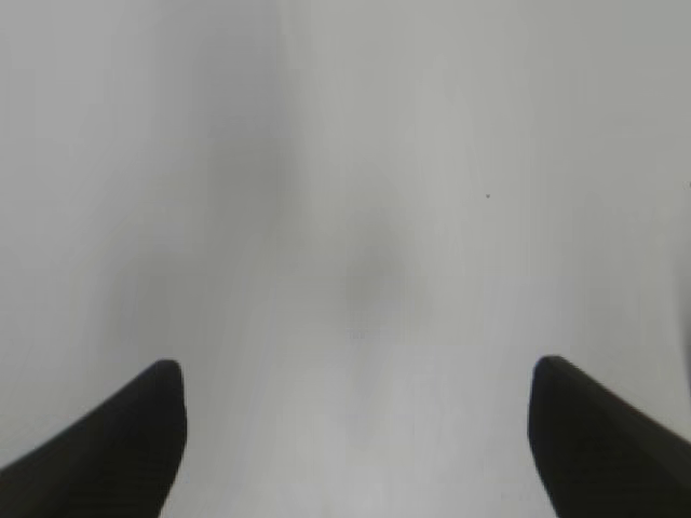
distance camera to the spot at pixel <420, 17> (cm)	31.5
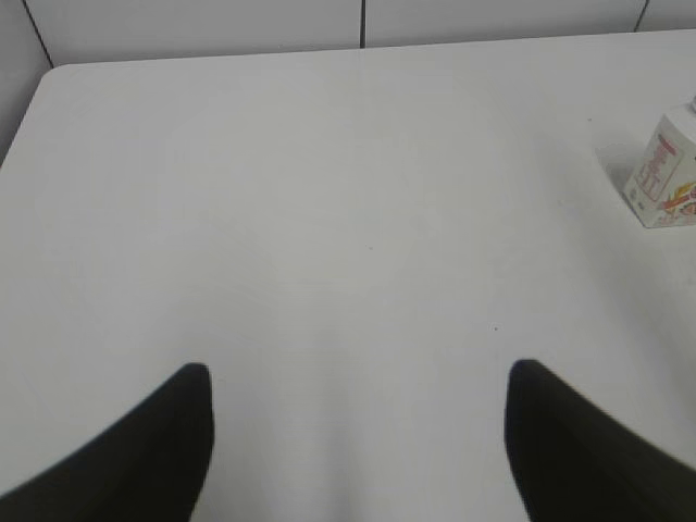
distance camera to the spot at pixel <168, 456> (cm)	9.3
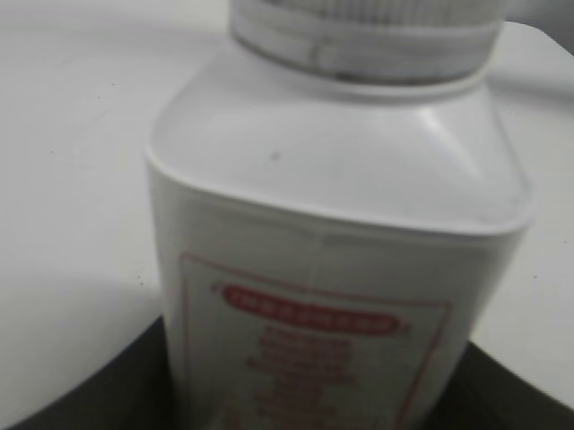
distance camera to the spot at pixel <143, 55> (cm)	30.1
